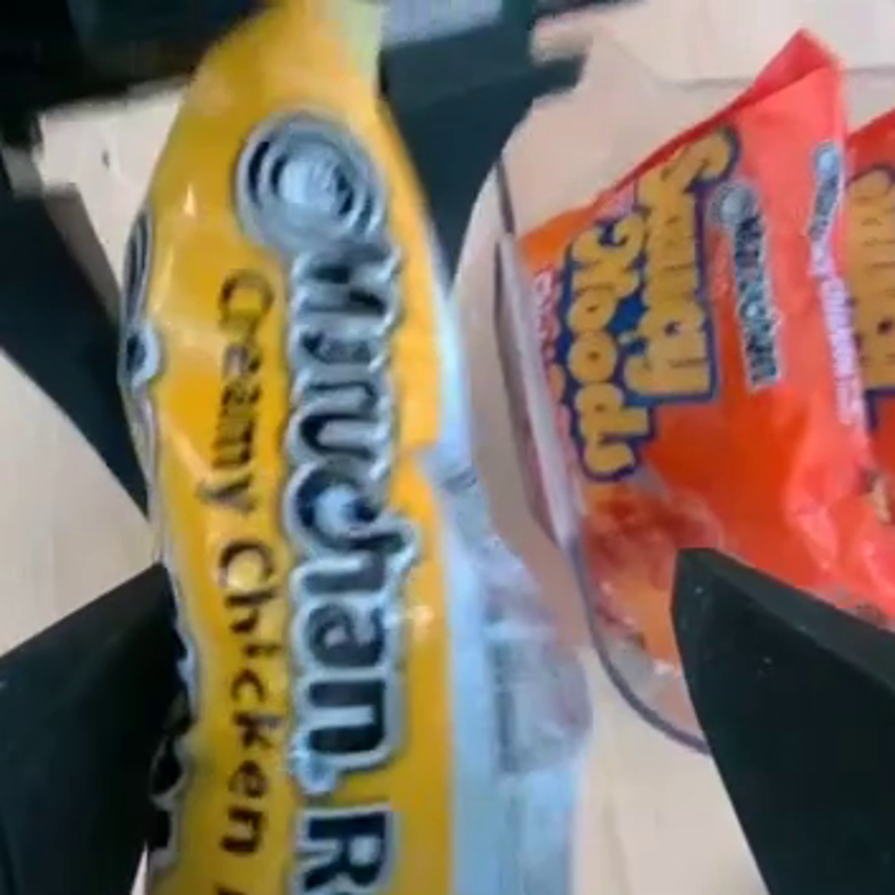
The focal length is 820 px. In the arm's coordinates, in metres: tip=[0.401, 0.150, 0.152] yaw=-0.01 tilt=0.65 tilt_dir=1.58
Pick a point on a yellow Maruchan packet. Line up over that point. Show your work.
Yellow Maruchan packet: at (363, 777)
Spot straight below the gripper: (427, 593)
Error right in the picture ≈ -0.009 m
Error up in the picture ≈ -0.020 m
Picture right, in the arm's axes = (cos(yaw), sin(yaw)) = (cos(-0.01), sin(-0.01)) = (1.000, -0.010)
Picture up, in the arm's axes = (-sin(yaw), cos(yaw)) = (0.010, 1.000)
Move = error right * picture right + error up * picture up = -0.009 * (1.000, -0.010) + (-0.020) * (0.010, 1.000) = (-0.009, -0.020) m
Target = tip + move = (0.401, 0.150) + (-0.009, -0.020) = (0.392, 0.130) m
Length of the move = sqrt((-0.009)^2 + (-0.020)^2) = 0.022 m
Already lined up (within 0.02 m)? 0.022 >= 0.02, so no
